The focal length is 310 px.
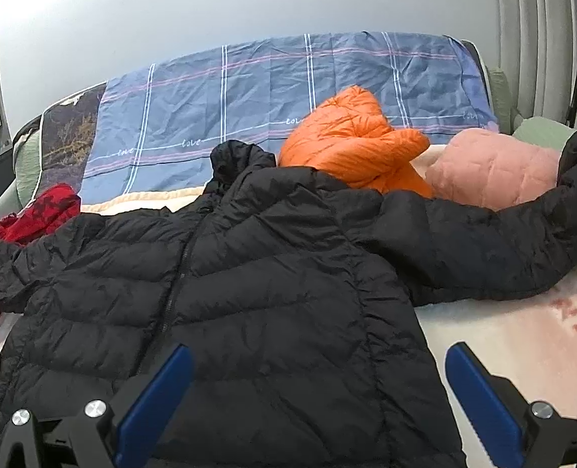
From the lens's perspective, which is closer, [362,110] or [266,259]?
[266,259]

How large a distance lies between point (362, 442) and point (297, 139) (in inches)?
19.67

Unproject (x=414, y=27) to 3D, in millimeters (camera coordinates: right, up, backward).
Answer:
(525, 939, -1080)

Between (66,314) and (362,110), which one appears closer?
(66,314)

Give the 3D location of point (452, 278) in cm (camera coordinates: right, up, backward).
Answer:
(14.2, -3.7, -24.2)

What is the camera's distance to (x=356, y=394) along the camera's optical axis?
17.0cm

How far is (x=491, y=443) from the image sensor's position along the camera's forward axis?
0.06m

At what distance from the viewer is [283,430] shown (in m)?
0.16

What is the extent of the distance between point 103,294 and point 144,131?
899mm

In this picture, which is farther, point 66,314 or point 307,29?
point 307,29

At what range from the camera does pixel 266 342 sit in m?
0.23

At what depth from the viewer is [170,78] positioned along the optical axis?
1048mm

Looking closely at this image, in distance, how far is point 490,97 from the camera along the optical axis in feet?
3.19

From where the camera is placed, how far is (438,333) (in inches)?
8.89

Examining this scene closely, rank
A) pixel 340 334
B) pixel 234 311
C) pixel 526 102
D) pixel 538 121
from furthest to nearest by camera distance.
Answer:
pixel 526 102 > pixel 538 121 > pixel 234 311 > pixel 340 334

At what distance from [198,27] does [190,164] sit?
0.65m

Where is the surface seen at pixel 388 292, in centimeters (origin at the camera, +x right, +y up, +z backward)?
(7.3, -4.3, -21.8)

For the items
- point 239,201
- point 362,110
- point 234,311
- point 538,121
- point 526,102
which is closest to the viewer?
point 234,311

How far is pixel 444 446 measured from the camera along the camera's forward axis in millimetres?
125

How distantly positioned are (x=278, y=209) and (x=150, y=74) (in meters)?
1.11

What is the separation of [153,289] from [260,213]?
0.15 metres

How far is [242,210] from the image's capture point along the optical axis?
0.38 meters

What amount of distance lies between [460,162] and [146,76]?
1181 millimetres
